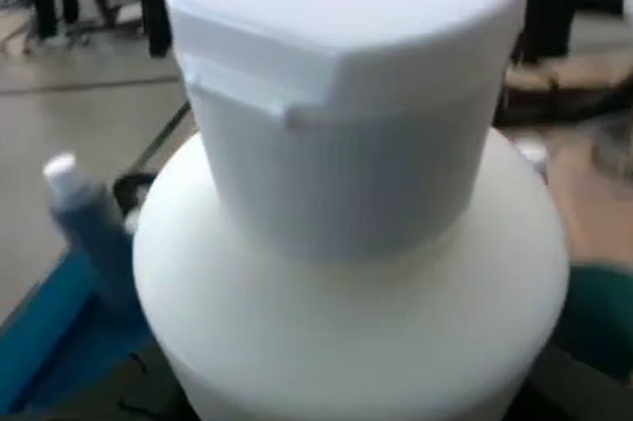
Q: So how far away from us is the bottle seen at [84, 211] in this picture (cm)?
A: Approximately 40.5 centimeters.
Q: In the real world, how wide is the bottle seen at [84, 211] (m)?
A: Approximately 0.046 meters.
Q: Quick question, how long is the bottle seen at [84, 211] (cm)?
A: Approximately 16.4 centimeters.
